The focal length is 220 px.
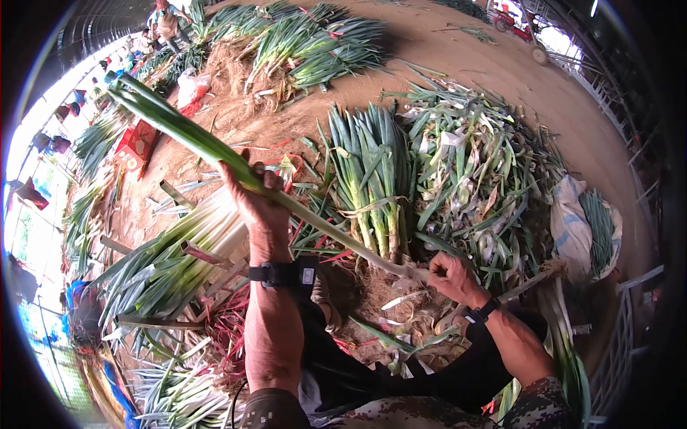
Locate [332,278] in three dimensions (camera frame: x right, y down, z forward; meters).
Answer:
(-0.030, 0.263, 0.859)

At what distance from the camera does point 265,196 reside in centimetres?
33.4

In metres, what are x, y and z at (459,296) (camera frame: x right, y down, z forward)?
(0.221, 0.154, 0.343)

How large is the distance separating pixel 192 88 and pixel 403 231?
1.984 m

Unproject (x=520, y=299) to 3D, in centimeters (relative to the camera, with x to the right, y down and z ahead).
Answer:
(49.4, 23.6, 41.4)

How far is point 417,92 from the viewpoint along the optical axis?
1.256 metres

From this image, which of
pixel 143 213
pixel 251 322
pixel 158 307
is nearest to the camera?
pixel 251 322

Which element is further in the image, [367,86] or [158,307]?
[367,86]

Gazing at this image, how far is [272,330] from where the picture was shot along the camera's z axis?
0.266 metres

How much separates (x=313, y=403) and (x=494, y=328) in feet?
1.201

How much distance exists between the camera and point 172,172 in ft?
3.704

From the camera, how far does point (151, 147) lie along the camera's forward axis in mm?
1251

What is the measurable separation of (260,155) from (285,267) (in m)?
0.957

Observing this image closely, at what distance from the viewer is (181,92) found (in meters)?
1.379

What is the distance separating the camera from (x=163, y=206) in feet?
3.342

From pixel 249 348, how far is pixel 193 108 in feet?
6.290

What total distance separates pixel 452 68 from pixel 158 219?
2.639 metres

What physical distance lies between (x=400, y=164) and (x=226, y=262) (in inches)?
30.67

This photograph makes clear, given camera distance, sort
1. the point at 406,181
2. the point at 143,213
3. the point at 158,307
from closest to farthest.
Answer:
the point at 158,307, the point at 406,181, the point at 143,213

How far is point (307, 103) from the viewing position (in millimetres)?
1273

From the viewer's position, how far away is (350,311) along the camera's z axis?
785 millimetres

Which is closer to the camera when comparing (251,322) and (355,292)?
(251,322)

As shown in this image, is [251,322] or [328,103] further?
[328,103]
